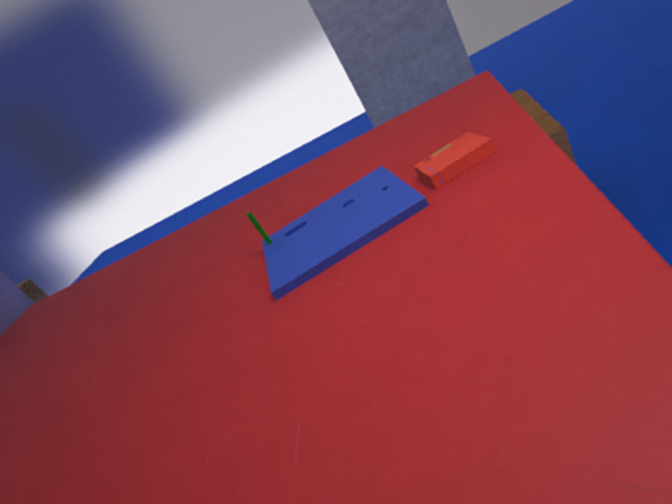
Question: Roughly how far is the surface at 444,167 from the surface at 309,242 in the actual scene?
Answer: ~16.5 cm

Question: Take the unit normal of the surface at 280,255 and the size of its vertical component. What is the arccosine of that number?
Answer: ~0°

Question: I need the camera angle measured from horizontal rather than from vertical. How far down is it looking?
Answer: ~25°

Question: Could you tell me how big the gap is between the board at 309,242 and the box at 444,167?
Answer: ~1.8 cm

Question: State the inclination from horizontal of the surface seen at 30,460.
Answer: ~0°

